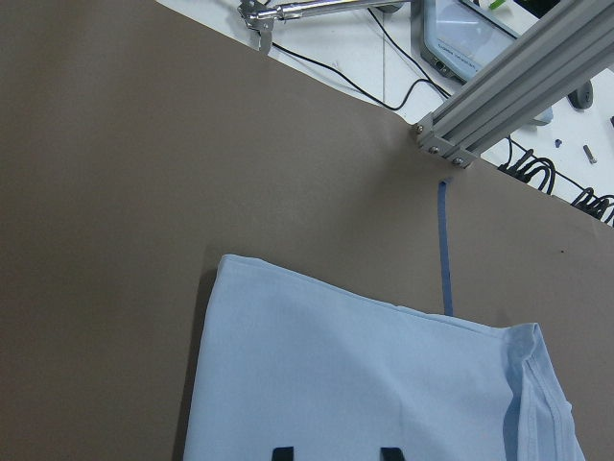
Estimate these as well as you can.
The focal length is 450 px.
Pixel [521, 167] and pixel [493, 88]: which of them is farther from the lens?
pixel [521, 167]
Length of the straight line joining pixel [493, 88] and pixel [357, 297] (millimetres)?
215
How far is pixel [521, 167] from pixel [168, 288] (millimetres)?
597
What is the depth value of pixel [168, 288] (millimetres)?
280
